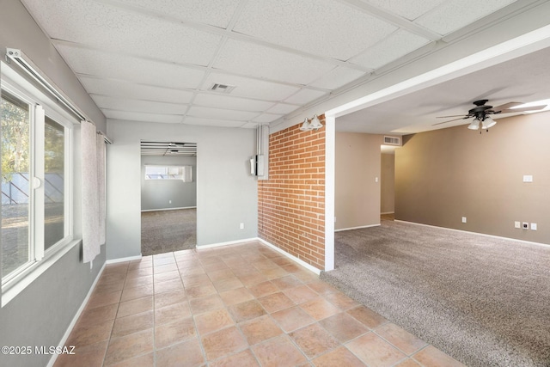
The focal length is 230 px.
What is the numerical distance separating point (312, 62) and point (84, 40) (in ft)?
5.72

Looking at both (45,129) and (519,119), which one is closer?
(45,129)

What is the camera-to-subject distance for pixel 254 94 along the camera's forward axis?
283 cm

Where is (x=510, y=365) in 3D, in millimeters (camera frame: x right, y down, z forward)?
(1612, 1250, 1578)

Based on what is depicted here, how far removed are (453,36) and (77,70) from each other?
3.10m

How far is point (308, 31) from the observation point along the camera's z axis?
1.59m

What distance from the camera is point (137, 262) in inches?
147

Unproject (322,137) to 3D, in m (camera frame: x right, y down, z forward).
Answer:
(0.65, -0.63, 3.12)

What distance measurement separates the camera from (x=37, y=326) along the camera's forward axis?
4.90ft

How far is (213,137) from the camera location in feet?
14.8

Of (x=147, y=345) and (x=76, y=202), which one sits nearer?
(x=147, y=345)

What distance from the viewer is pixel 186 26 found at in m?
1.52

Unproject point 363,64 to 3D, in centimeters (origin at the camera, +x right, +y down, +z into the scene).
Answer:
(81, -108, 210)

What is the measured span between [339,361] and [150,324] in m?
1.71

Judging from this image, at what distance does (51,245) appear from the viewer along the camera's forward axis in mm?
1954

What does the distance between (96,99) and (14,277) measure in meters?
2.25

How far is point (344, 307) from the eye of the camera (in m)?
2.40

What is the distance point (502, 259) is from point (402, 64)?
3.58 m

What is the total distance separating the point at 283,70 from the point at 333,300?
2.46 m

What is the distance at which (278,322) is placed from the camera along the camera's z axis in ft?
7.10

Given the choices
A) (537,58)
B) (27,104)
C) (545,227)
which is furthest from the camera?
(545,227)

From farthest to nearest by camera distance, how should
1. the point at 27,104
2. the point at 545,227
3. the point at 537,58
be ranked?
1. the point at 545,227
2. the point at 537,58
3. the point at 27,104

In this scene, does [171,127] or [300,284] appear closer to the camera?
[300,284]
